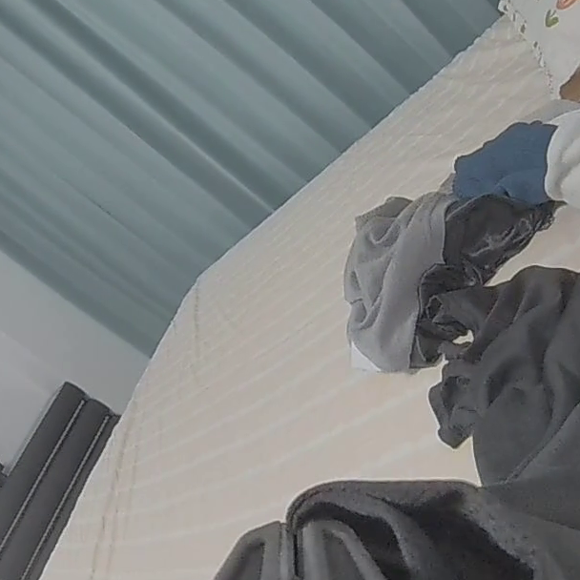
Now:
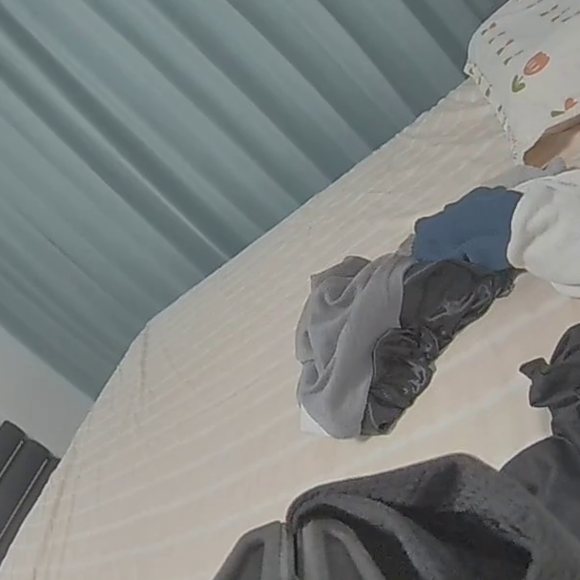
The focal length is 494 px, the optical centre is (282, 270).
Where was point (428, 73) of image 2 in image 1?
[463, 13]
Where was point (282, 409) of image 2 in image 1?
[334, 349]
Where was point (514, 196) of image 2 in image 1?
[549, 130]
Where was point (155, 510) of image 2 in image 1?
[215, 453]
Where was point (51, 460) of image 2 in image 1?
[111, 416]
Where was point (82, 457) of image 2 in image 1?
[142, 410]
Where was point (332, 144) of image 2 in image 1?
[370, 90]
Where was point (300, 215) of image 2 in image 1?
[342, 161]
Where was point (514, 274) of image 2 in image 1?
[554, 206]
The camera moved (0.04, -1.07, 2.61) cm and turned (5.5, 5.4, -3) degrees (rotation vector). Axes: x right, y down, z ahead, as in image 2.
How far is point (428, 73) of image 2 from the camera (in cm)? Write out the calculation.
Same point in image 1: (463, 13)
Lens distortion: too large to triangulate
Estimated depth ≈ 152.4 cm
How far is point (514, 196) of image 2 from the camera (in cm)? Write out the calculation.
Same point in image 1: (549, 130)
Lens distortion: too large to triangulate
Estimated depth ≈ 49.8 cm
